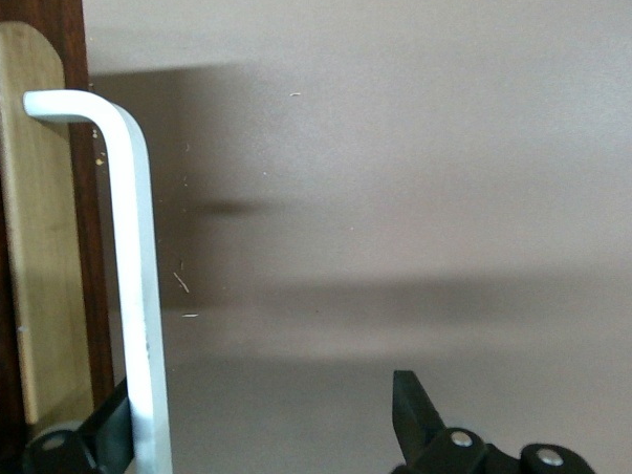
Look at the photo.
[request] Is the gripper to the left of the white U-shaped bar handle at pixel (62,106) in the image?
[reply] No.
[request] If I want the jaws centered on the white U-shaped bar handle at pixel (62,106) vertically in the wrist view, how far up or down do I go?
[reply] Up 103 millimeters.
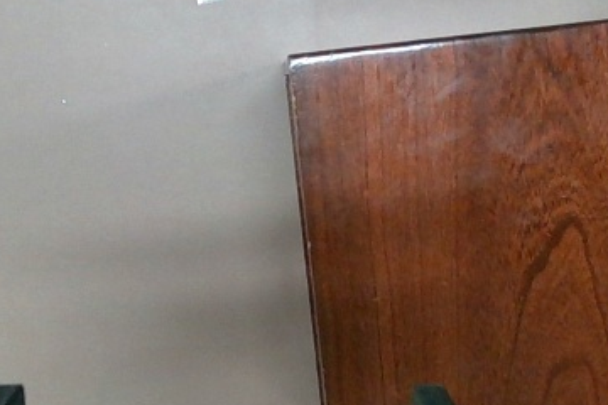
[request] Is the gripper to the left of the glossy dark-brown wooden box at pixel (519,210) in the image?
[reply] Yes.
[request] If I want the jaws centered on the glossy dark-brown wooden box at pixel (519,210) vertically in the wrist view, how far up or down do I go?
[reply] Up 9 millimeters.
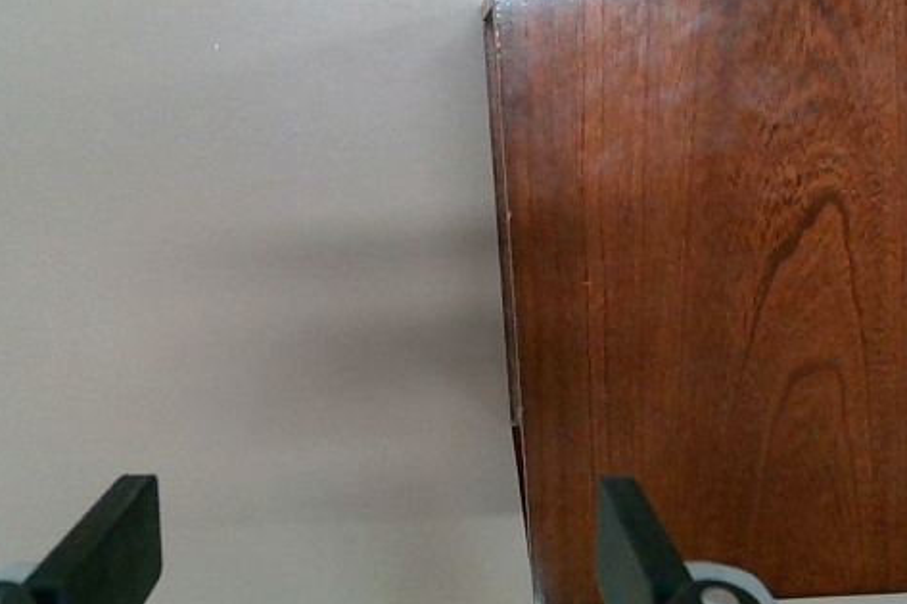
[request] Is the gripper to the left of the glossy dark-brown wooden box at pixel (762,162) in the image?
[reply] Yes.
[request] If I want the jaws centered on the glossy dark-brown wooden box at pixel (762,162) vertically in the wrist view, how far up or down do I go?
[reply] Up 70 millimeters.
